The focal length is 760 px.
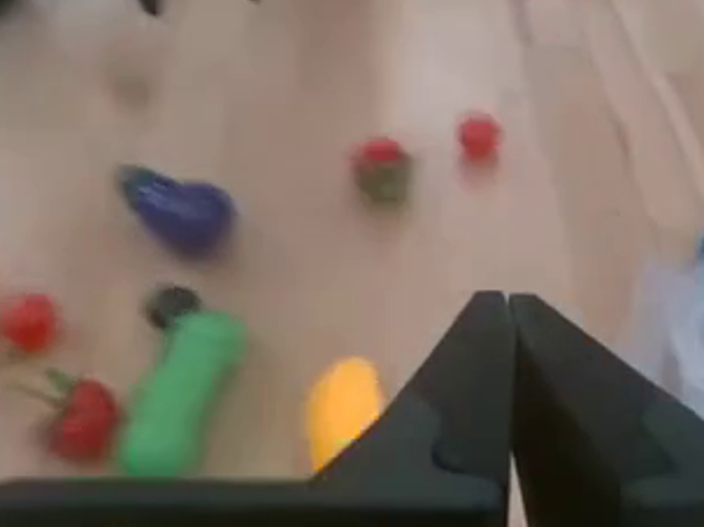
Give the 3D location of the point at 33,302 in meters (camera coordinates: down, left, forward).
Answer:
(0.018, 0.145, 0.364)

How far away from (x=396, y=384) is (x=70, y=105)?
0.961 feet

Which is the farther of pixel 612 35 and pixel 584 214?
pixel 612 35

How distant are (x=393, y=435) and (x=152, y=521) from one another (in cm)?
3.3

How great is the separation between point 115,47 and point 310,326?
0.932 ft

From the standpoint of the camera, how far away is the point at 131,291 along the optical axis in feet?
1.29

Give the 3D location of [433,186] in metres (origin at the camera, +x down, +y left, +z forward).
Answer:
(-0.044, -0.047, 0.426)

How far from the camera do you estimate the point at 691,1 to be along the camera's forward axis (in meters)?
0.54

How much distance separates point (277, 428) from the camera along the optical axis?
33.8 centimetres

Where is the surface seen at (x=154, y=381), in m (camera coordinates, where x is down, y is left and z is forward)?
(0.049, 0.081, 0.329)

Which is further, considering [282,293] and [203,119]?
[203,119]

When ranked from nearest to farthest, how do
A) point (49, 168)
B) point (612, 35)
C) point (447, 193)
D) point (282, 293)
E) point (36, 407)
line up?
point (36, 407) → point (282, 293) → point (447, 193) → point (49, 168) → point (612, 35)

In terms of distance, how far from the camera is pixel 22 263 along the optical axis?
0.41 metres

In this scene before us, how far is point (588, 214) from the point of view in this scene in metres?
0.40

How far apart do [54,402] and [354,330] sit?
0.13 metres

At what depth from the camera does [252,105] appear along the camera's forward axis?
484 mm

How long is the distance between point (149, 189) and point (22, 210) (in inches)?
3.44

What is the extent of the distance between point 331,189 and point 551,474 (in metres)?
0.36

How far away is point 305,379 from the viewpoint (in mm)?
352

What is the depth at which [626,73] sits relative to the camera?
48.2cm

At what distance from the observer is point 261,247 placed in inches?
15.97

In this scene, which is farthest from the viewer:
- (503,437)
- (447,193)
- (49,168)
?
(49,168)

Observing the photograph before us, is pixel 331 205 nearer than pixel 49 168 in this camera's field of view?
Yes
